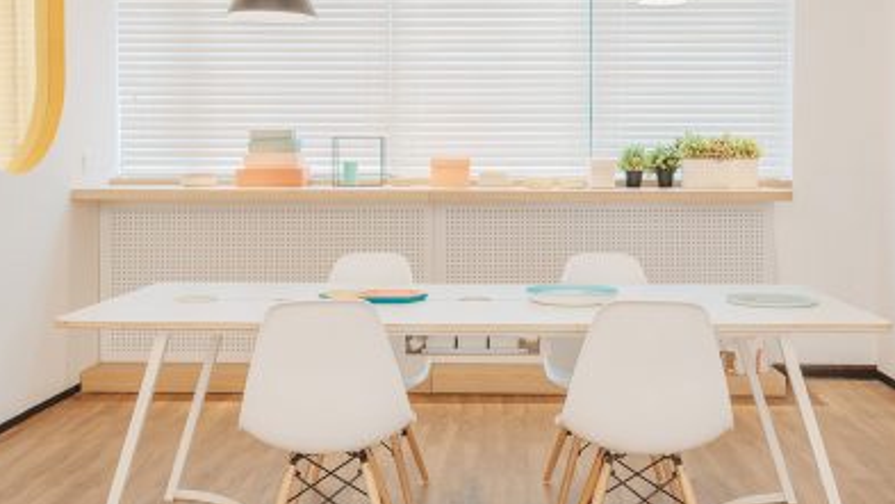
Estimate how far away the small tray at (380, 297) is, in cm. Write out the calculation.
Opposite edges: (320, 296), (427, 296)
Real size ~ 37.4 cm
Size in pixels = 427 - 320 = 107 px
Focal length ~ 1000 px
Depth = focal length * real size / size in pixels = 1000 * 37.4 / 107 = 349.5 cm
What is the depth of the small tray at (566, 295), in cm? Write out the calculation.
Opposite edges: (526, 293), (617, 296)
Real size ~ 31.9 cm
Size in pixels = sqrt((617 - 526)**2 + (296 - 293)**2) = 91 px
Depth = focal length * real size / size in pixels = 1000 * 31.9 / 91 = 350.5 cm
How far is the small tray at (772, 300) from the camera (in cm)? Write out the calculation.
Opposite edges: (727, 298), (817, 301)
Real size ~ 31.3 cm
Size in pixels = sqrt((817 - 727)**2 + (301 - 298)**2) = 90 px
Depth = focal length * real size / size in pixels = 1000 * 31.3 / 90 = 347.8 cm
